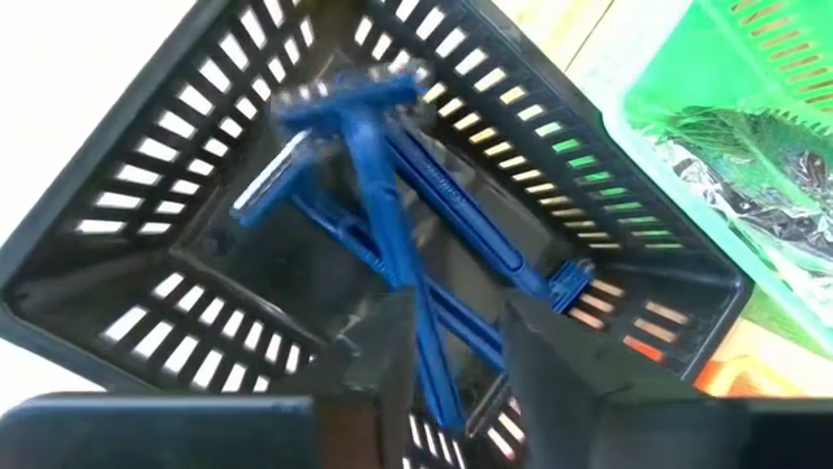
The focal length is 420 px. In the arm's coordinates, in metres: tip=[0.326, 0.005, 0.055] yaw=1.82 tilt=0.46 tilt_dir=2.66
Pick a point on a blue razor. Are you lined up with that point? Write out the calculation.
Blue razor: at (371, 196)
Where the gripper would land: (430, 299)
Gap right in the image ≈ -0.020 m
Gap up in the image ≈ 0.031 m
Image right, in the arm's axes = (cos(yaw), sin(yaw)) = (cos(1.82), sin(1.82)) = (-0.247, 0.969)
Image up, in the arm's axes = (-sin(yaw), cos(yaw)) = (-0.969, -0.247)
Move = gap right × image right + gap up × image up = -0.020 × (-0.247, 0.969) + 0.031 × (-0.969, -0.247) = (-0.025, -0.027) m
Target = tip + move = (0.326, 0.005) + (-0.025, -0.027) = (0.301, -0.022) m
Length of the move = √((-0.025)² + (-0.027)²) = 0.037 m
Lined up (within 0.02 m)? 0.037 ≥ 0.02, so no
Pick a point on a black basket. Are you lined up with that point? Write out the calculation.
Black basket: at (117, 280)
Where the gripper would land: (430, 299)
Gap right in the image ≈ -0.081 m
Gap up in the image ≈ 0.009 m
Image right, in the arm's axes = (cos(yaw), sin(yaw)) = (cos(1.82), sin(1.82)) = (-0.247, 0.969)
Image up, in the arm's axes = (-sin(yaw), cos(yaw)) = (-0.969, -0.247)
Move = gap right × image right + gap up × image up = -0.081 × (-0.247, 0.969) + 0.009 × (-0.969, -0.247) = (0.011, -0.081) m
Target = tip + move = (0.326, 0.005) + (0.011, -0.081) = (0.337, -0.076) m
Length of the move = √(0.011² + (-0.081)²) = 0.082 m
Lined up (within 0.02 m)? 0.082 ≥ 0.02, so no
